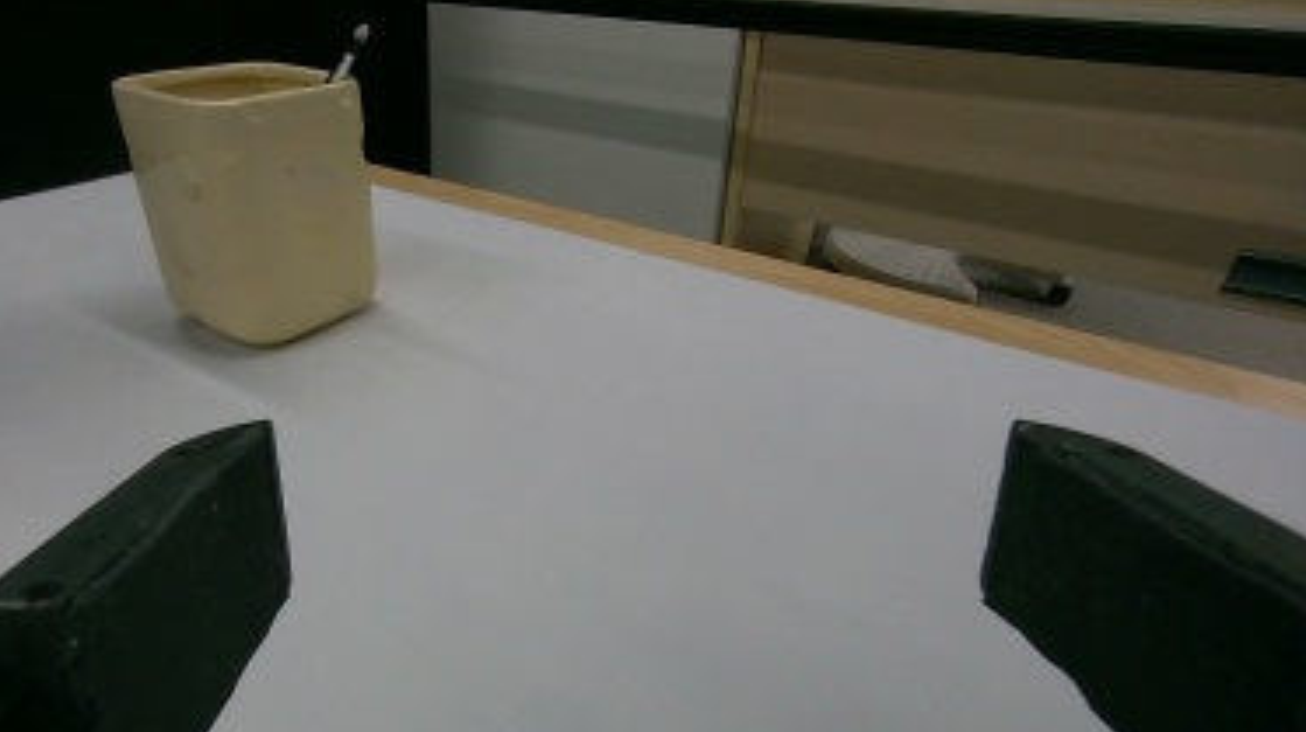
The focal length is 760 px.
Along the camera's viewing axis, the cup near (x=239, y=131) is 0.30 m out.
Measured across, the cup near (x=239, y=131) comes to 0.10 m.
